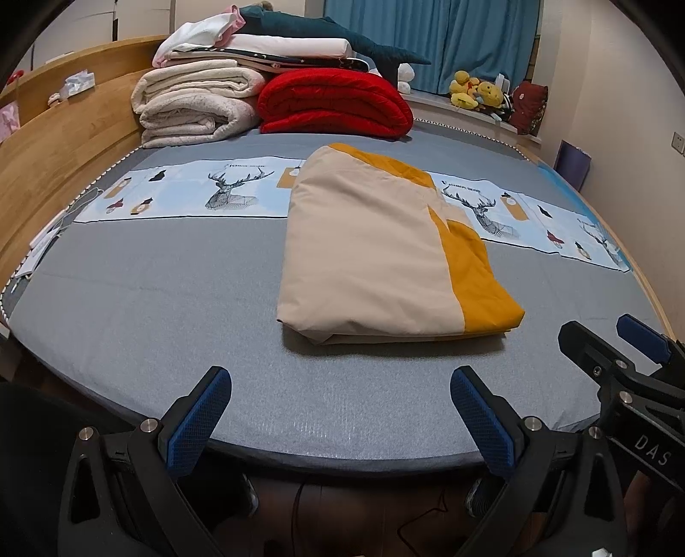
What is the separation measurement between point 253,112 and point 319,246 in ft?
2.703

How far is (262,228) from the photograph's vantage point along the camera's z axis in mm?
447

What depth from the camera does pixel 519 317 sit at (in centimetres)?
26.6

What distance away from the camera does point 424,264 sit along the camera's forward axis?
1.015 feet

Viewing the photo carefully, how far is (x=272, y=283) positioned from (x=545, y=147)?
175.2 cm

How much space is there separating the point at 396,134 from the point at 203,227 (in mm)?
765

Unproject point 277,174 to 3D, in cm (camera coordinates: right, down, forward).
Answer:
(-15.7, -28.9, 59.9)

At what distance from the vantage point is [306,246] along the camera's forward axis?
318 mm

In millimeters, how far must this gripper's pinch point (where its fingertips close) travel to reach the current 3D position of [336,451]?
153

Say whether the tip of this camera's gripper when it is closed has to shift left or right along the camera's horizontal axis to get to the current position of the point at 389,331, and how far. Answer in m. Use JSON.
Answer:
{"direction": "right", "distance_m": 0.050}

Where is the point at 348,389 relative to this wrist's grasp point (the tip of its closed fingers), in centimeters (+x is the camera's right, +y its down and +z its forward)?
(0.8, 7.0, 13.9)

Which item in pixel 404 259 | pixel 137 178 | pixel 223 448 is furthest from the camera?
pixel 137 178

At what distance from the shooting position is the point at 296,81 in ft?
2.180

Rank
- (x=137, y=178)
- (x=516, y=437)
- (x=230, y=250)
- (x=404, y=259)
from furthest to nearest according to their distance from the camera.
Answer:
1. (x=137, y=178)
2. (x=230, y=250)
3. (x=404, y=259)
4. (x=516, y=437)

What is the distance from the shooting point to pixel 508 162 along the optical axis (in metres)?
0.930

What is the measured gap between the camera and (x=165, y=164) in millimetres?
669

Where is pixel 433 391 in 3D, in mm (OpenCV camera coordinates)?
(105, 113, 269)

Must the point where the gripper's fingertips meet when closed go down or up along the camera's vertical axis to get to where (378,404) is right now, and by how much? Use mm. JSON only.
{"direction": "down", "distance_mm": 84}

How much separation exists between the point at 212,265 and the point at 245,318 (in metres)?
0.123

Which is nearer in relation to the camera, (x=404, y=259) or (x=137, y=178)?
(x=404, y=259)

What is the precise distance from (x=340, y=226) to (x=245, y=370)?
0.216m

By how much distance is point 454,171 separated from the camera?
2.358 feet

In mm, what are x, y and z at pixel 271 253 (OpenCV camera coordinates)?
(-110, -59, 404)

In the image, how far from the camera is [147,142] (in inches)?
31.09

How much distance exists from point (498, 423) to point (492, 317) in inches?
9.17

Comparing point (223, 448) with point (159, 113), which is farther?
point (159, 113)

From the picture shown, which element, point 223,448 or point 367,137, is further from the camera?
point 367,137
